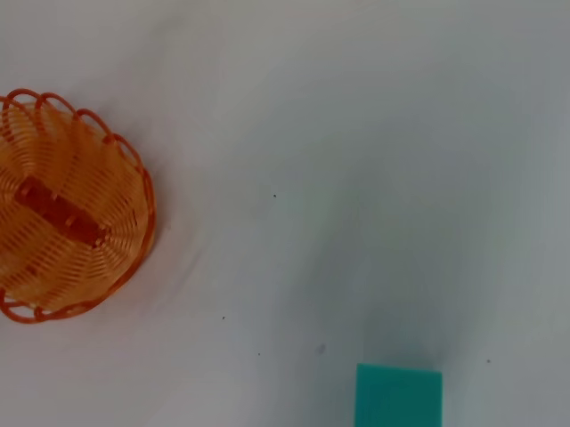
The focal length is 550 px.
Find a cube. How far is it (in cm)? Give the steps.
Location: (399, 397)
Edges: (354, 394), (442, 394)
Size in the image = 442 - 354 = 88 px
Physical size: about 4.3 cm
Depth = focal length * physical size / size in the image = 550 * 4.3 / 88 = 26.9 cm
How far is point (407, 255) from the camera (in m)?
0.330
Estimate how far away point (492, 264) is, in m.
0.324
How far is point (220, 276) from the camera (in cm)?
34.4
